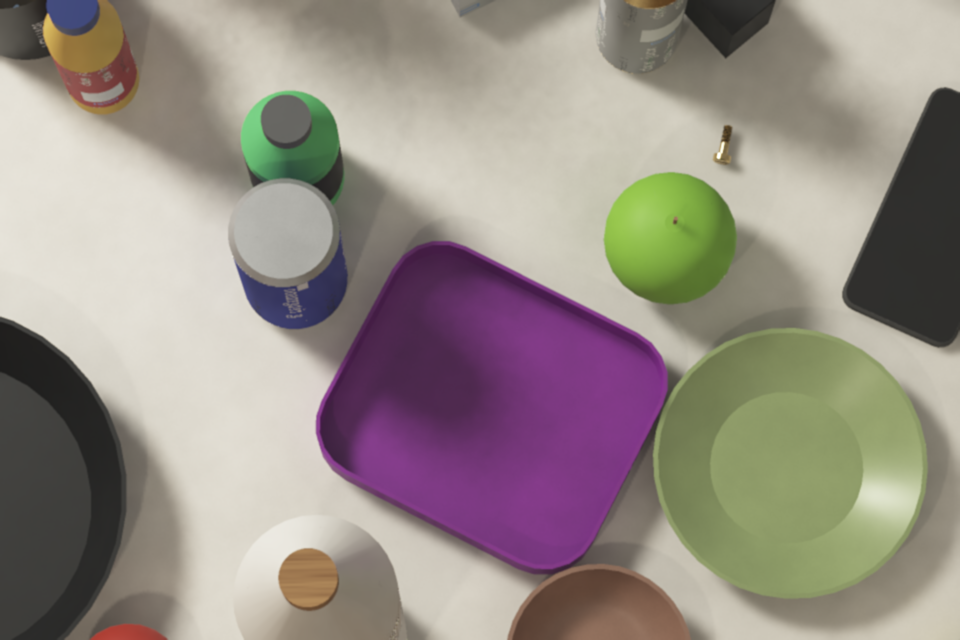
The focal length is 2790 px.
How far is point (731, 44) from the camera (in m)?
1.76
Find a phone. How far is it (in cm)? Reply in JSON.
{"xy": [917, 235], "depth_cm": 175.6}
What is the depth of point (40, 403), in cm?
173.3
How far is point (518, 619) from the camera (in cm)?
168.1
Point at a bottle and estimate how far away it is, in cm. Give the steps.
Pixel: (293, 142)
Opposite edges: (241, 131), (341, 153)
Size in pixels = √((341 - 241)² + (153 - 131)²) = 102 px
True size ≈ 6.2 cm
Distance = focal length × true size / size in pixels = 2790 × 6.2 / 102 = 169.6 cm
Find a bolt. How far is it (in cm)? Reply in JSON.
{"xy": [724, 147], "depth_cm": 176.8}
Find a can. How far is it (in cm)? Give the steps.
Pixel: (289, 253)
Opposite edges: (238, 270), (340, 237)
Size in pixels = √((340 - 238)² + (270 - 237)²) = 107 px
True size ≈ 6.3 cm
Distance = focal length × true size / size in pixels = 2790 × 6.3 / 107 = 164.3 cm
